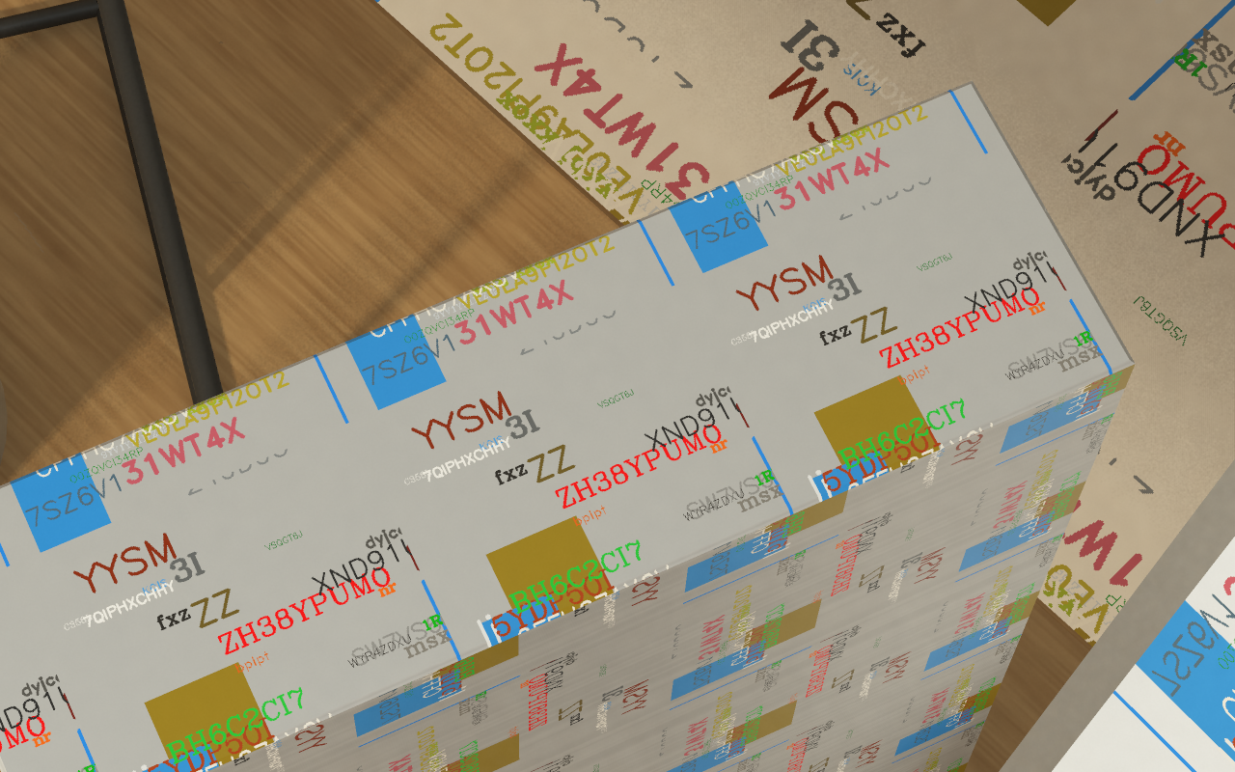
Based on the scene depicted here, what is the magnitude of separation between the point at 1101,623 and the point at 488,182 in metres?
0.85

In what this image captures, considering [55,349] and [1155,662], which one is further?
[55,349]

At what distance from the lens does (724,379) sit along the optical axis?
541mm

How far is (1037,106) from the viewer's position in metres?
1.76

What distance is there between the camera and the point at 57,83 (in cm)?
87.9

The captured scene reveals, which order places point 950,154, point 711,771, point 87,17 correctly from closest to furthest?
point 950,154 < point 711,771 < point 87,17

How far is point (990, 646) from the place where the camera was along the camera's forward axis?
2.188 ft

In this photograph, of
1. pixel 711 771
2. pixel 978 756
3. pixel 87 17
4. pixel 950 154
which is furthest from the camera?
pixel 87 17

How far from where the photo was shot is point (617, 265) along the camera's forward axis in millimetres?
548

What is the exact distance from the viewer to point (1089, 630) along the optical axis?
1652 millimetres

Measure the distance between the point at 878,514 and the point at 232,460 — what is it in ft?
0.35

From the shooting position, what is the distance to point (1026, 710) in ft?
2.69

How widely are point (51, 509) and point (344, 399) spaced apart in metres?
0.05

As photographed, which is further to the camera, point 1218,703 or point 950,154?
point 1218,703

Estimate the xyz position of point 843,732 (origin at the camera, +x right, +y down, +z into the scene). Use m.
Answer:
(0.045, 0.069, 0.675)

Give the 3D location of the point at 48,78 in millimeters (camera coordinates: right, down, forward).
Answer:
(-148, -80, 879)

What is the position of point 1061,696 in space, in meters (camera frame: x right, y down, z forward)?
(0.092, 0.064, 0.697)

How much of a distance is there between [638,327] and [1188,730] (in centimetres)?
18.8

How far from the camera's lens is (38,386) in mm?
845

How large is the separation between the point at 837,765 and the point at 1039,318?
6.97 inches

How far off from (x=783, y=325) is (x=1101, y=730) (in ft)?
0.60

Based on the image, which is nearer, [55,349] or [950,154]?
[950,154]

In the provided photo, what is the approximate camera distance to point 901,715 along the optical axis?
2.246 ft
